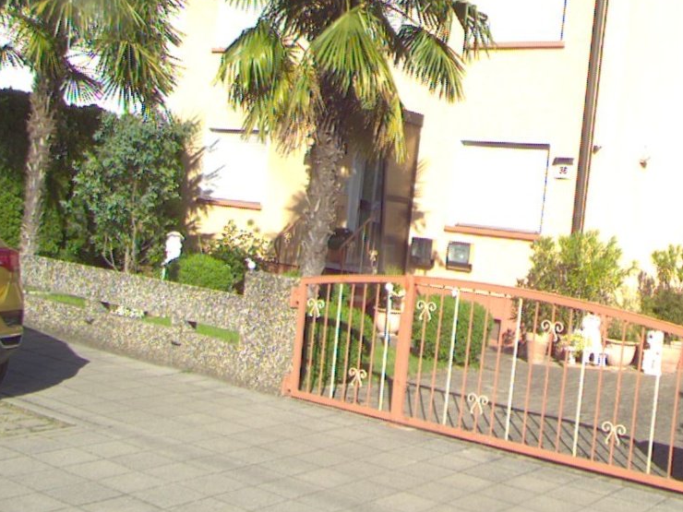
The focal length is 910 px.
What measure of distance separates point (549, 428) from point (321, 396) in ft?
6.18

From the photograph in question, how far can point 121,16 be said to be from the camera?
12.0 meters

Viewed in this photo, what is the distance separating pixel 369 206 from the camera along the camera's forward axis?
15.1m

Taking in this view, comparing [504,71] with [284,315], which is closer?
[284,315]

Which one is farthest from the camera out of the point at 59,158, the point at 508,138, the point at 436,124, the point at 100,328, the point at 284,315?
the point at 59,158

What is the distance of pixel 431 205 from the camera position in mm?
14092

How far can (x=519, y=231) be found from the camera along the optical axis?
42.9 feet

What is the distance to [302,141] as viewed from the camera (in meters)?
9.07

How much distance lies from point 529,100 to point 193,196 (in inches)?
287

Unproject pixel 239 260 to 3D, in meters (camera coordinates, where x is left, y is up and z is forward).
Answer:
(1.55, -0.07, 14.72)

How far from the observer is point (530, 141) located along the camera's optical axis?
12.9 m

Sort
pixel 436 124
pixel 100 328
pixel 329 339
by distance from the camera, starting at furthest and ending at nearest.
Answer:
pixel 436 124, pixel 100 328, pixel 329 339

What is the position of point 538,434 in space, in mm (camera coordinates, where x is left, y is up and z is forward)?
(-1557, -1366, 7040)

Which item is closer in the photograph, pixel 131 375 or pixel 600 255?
pixel 131 375

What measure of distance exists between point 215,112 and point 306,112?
8776 millimetres

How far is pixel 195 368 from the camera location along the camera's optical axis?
8.30 metres

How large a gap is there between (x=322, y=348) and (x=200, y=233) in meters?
9.69

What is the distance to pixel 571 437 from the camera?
698cm

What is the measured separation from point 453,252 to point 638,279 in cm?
280

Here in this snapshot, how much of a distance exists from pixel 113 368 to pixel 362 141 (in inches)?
140

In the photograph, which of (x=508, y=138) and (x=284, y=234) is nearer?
(x=508, y=138)

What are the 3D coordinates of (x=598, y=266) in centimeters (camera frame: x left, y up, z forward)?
(-326, -12, 1122)

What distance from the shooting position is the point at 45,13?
41.0 ft
